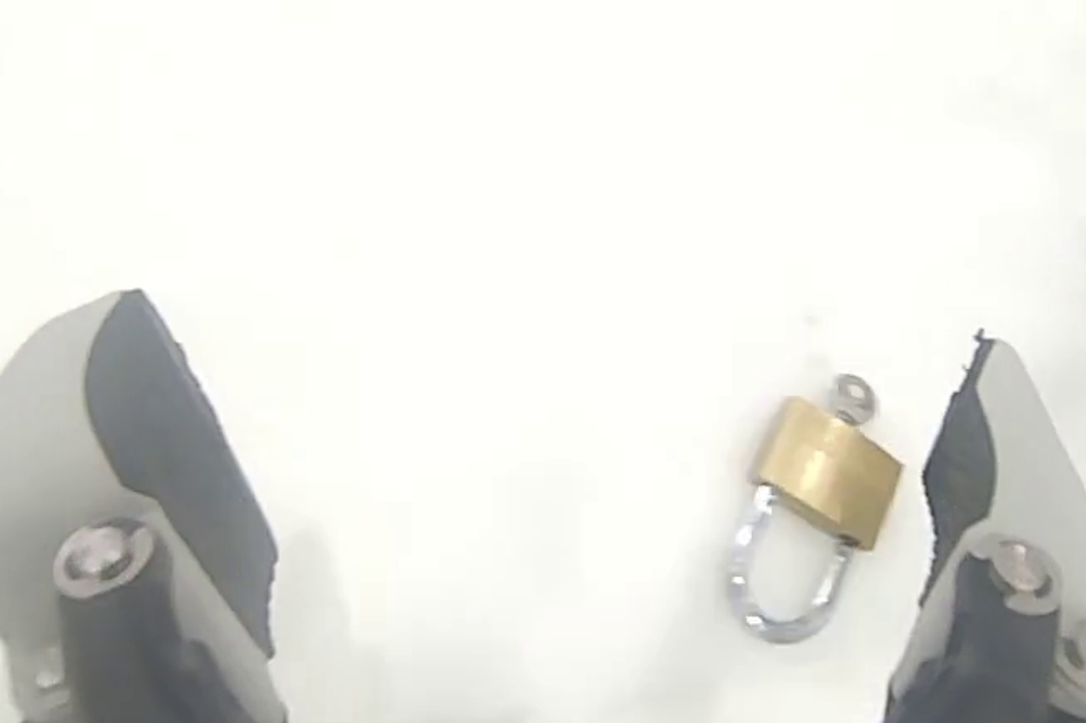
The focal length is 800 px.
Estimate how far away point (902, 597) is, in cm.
26.6
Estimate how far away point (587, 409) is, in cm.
26.7
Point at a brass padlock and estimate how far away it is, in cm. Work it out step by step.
Location: (820, 464)
Edge pixels: (766, 639), (860, 380)
Apparent span = √((860 − 766)² + (639 − 380)²) = 276 px
Real span ≈ 9.8 cm
Distance from the camera = focal length × real span / apparent span = 800 × 9.8 / 276 = 28.4 cm
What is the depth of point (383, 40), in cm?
30.9
